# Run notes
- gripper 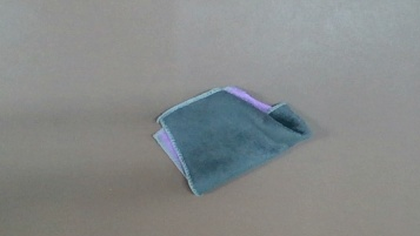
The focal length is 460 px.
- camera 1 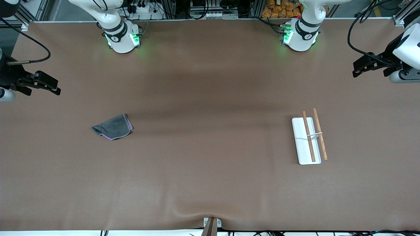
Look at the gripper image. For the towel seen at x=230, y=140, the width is 16.4 centimetres.
